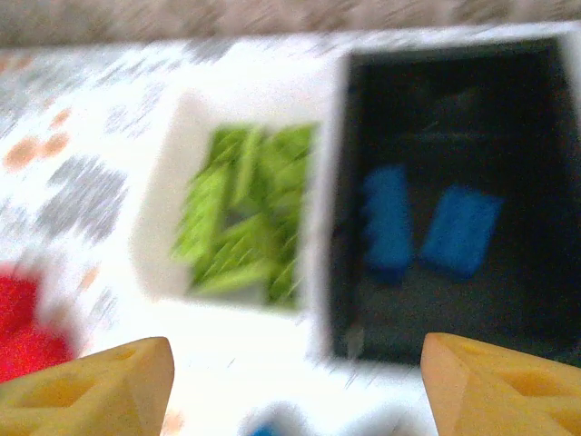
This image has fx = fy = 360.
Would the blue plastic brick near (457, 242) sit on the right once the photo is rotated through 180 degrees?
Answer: no
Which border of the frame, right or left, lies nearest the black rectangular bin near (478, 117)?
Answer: right
